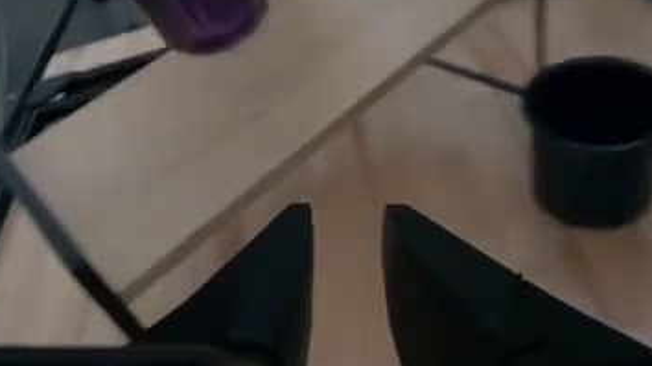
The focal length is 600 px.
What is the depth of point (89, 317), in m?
0.50
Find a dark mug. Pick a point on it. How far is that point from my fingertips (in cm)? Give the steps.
Where the fingertips would meet: pixel (357, 238), depth ≈ 11.0 cm
Dark mug: pixel (599, 100), depth ≈ 45.3 cm
Forward = object depth - fingertip depth = 45.3 - 11.0 = 34.3 cm
Right of the fingertips ≈ 21.7 cm
Down from the fingertips ≈ -4.5 cm
Distance = sqrt(forward^2 + right^2 + down^2) = sqrt(34.3^2 + 21.7^2 + (-4.5)^2) = 40.8 cm
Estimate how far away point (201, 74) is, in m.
0.47
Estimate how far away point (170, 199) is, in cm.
36.5
